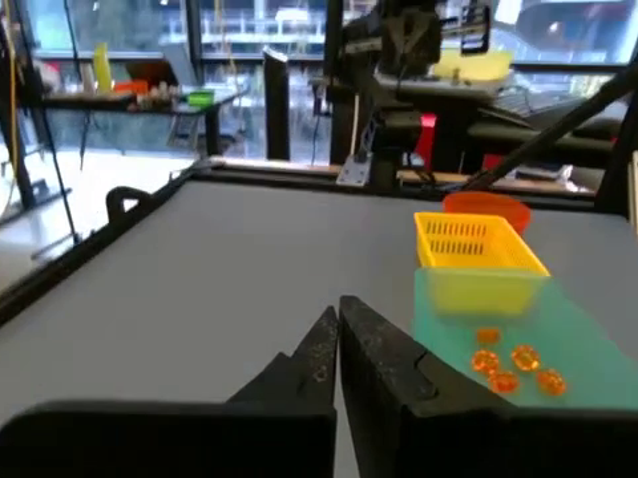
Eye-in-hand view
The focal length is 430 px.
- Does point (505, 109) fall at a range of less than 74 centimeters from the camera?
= No
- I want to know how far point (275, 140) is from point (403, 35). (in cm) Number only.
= 195.9
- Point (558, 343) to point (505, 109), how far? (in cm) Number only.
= 78.9
